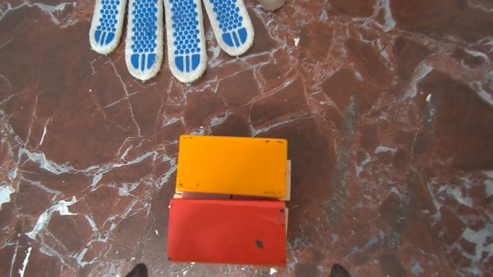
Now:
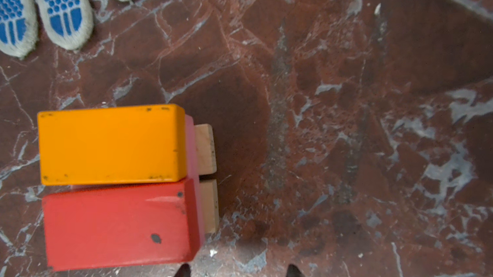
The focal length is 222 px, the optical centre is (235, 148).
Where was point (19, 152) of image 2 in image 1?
[122, 153]
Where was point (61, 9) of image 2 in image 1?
[184, 52]
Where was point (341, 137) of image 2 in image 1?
[393, 191]
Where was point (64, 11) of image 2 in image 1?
[187, 54]
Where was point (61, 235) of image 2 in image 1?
[183, 226]
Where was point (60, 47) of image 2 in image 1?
[176, 79]
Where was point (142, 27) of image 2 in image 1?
[242, 76]
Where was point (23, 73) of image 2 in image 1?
[141, 92]
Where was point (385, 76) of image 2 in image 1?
[432, 149]
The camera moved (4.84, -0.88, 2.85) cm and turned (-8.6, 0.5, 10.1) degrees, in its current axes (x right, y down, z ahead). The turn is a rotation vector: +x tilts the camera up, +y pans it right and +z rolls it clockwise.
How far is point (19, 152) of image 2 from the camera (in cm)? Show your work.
In image 1: (122, 153)
Lens distortion: small
With the camera's turn undone = (122, 153) rotated by (8.6, -0.5, -10.1) degrees = (119, 140)
Parallax in x = 119 − 19 = 100 px
Pixels from centre = 119 − 235 = -116 px
Depth = (focal length × move right − pixels from centre × move ahead) ÷ parallax = (222 × 4.84 − (-116) × 2.85) ÷ 100 = (1074.48 − (-330.6)) ÷ 100 = 1405.08 ÷ 100 = 14.1 cm
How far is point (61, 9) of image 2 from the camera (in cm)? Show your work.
In image 1: (184, 52)
Lens distortion: small, but non-square pixels can throw off triangulation
Depth ≈ 13.0 cm
